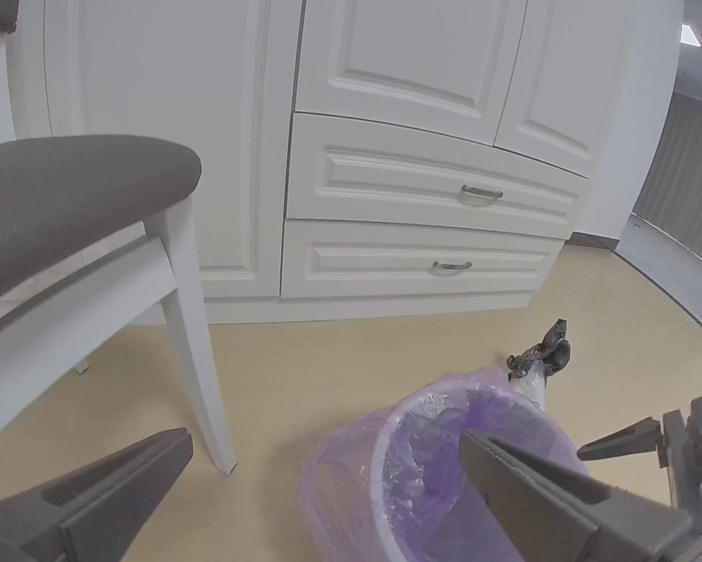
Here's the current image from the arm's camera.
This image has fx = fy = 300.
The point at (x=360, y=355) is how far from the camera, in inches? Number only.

24.9

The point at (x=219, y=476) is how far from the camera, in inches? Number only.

14.3

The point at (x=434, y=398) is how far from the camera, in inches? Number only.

10.9

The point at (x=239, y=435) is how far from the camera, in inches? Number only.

16.9

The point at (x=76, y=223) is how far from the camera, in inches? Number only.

3.3

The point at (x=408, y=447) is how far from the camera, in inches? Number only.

9.8

